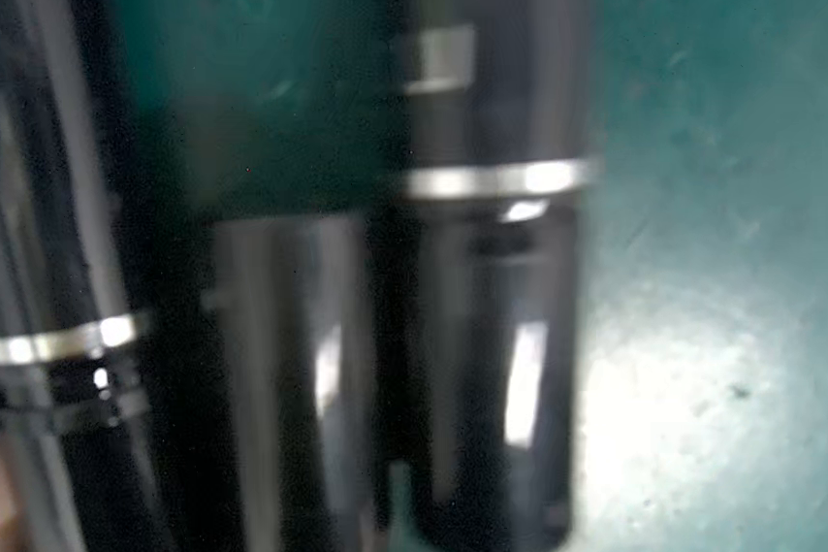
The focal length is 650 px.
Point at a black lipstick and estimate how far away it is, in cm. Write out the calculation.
Pixel: (486, 179)
Endpoints: (408, 167), (595, 166)
Size in the image = √((595 − 408)² + (167 − 166)²) = 187 px
Actual size ≈ 1.9 cm
Distance from the camera = focal length × actual size ÷ size in the image = 650 × 1.9 ÷ 187 = 6.6 cm
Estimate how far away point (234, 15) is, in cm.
7.0
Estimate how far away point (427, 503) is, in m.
0.072
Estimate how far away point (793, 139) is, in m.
0.076
